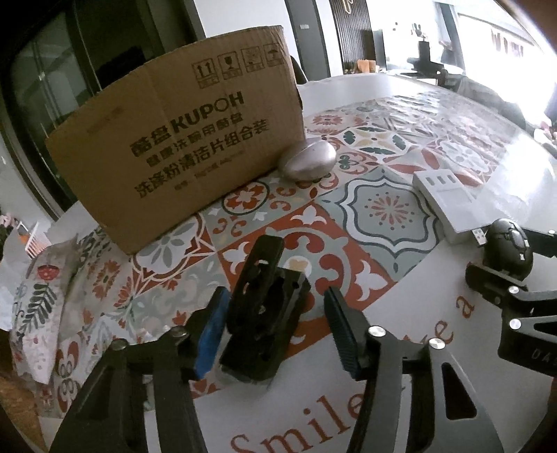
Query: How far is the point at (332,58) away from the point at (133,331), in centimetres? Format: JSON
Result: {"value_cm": 315.8}
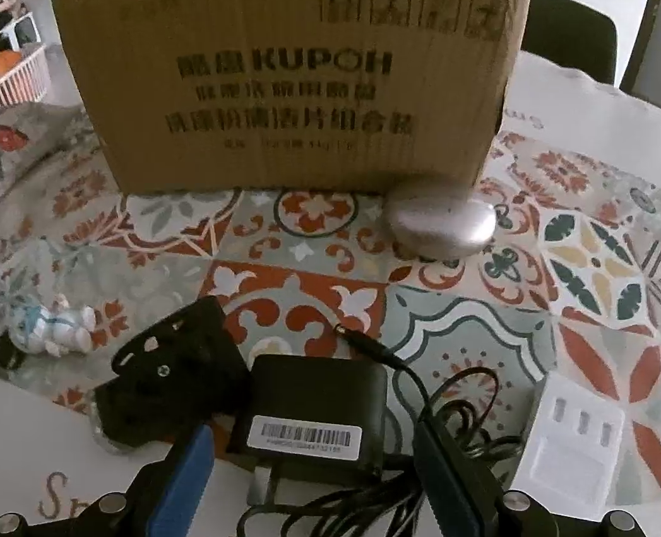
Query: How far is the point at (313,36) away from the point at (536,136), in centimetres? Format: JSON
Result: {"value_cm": 24.1}
